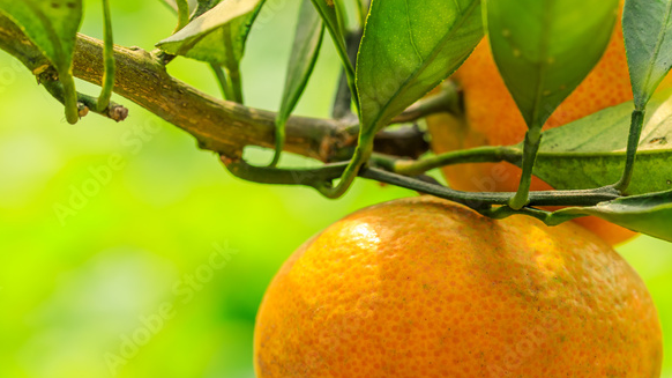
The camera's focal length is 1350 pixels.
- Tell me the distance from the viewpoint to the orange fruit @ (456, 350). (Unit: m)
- approx. 0.214 metres
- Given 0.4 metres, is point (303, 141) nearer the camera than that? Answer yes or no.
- yes
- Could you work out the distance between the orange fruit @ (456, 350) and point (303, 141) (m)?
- approx. 0.053 metres
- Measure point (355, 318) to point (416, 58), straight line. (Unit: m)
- approx. 0.042 metres
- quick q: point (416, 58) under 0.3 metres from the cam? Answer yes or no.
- yes
